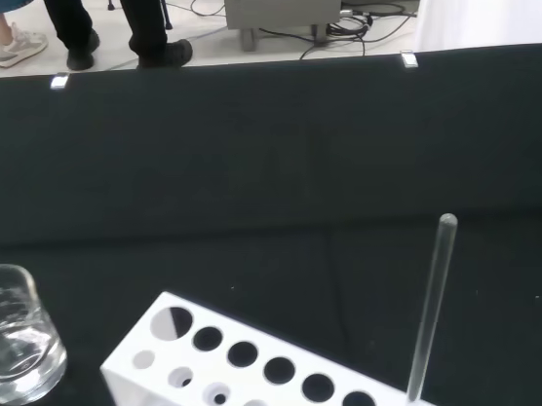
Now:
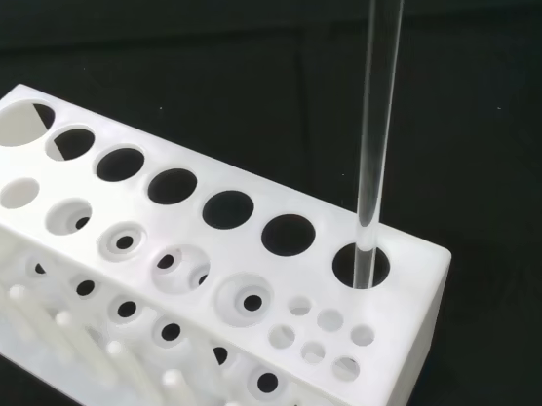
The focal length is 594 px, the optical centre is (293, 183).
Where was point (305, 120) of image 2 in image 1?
[340, 298]
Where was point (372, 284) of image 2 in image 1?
out of view
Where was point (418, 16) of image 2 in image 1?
[414, 212]
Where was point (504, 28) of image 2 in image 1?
[476, 224]
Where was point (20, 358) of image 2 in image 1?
out of view
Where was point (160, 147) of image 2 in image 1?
[267, 340]
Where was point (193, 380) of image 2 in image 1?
out of view
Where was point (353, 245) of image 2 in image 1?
out of view
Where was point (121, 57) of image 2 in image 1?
[197, 245]
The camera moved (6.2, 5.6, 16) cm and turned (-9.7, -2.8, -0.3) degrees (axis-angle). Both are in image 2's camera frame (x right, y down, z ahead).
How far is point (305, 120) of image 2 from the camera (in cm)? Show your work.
In image 1: (340, 298)
Lens distortion: small
With the camera's turn undone = (340, 298) rotated by (9.7, 2.8, 0.3) degrees = (368, 197)
Parallax in y = 197 − 120 = 77 px
Pixels from centre = 197 − 183 = 14 px
Depth = (focal length × move down − pixels from centre × move ahead) / parallax = (594 × 5.6 − 14 × 16) / 77 = (3326.4 − 224) / 77 = 3102.4 / 77 = 40.3 cm
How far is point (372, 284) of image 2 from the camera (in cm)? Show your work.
In image 1: out of view, so can't triangulate
Depth ≈ 22.7 cm
